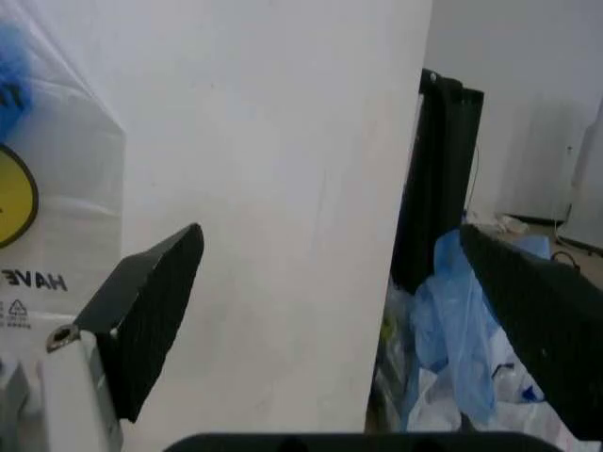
Operator: Check if the spot at 232,273 is closer to camera than the spot at 462,304.
[1] Yes [2] No
Robot: [1]
Operator: between the spot at 88,80 and the spot at 394,74 which is further from camera
[1] the spot at 88,80 [2] the spot at 394,74
Robot: [2]
Operator: Please verify whether the lens is less than 6 inches from the garbage bag at 39,207.
[1] Yes [2] No
Robot: [2]
Operator: Estimate how far from the lens the spot at 331,249 is.
[1] 10.5 inches [2] 17.2 inches [3] 6.5 inches [4] 4.0 inches
Robot: [2]
Operator: How far off is the spot at 511,43 from whoever took this picture?
[1] 48.7 inches [2] 88.8 inches [3] 14.6 inches [4] 26.7 inches
Robot: [2]
Operator: Depth to the spot at 337,33, please.
[1] 21.6 inches [2] 6.7 inches [3] 9.9 inches [4] 14.6 inches
Robot: [4]
